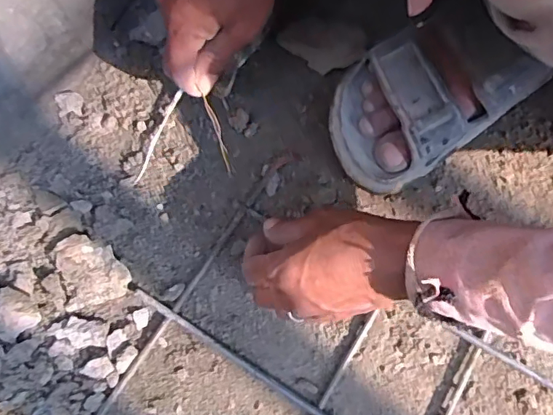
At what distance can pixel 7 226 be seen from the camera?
42.0cm

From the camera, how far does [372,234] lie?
0.319 meters

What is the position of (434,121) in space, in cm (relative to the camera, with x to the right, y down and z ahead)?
(12.0, -6.5, 39.8)

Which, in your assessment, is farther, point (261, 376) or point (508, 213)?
point (508, 213)

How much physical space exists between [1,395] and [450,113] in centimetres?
39.8

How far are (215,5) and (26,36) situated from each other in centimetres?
14.6

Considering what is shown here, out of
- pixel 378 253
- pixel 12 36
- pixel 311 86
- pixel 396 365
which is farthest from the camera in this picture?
pixel 311 86

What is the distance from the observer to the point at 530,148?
45.9 centimetres

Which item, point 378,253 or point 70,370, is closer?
point 378,253

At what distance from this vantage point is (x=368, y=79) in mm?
437

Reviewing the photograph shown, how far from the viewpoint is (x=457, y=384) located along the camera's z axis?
0.411m

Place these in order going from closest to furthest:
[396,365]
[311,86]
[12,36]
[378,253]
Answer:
[378,253] < [12,36] < [396,365] < [311,86]

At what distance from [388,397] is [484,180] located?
0.198 m

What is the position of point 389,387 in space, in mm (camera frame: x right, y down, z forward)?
(89, 141, 413)

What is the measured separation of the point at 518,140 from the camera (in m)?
0.462

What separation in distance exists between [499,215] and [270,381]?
0.771 ft

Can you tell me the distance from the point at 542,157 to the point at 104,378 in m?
0.406

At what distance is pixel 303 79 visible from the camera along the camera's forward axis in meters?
0.463

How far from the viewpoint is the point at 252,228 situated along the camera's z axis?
43.1cm

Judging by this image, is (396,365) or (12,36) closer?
(12,36)

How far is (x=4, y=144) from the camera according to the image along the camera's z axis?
0.420 meters

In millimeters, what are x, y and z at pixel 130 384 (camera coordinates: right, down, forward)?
(-112, 136, 404)

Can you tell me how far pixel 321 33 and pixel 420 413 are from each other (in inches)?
12.68
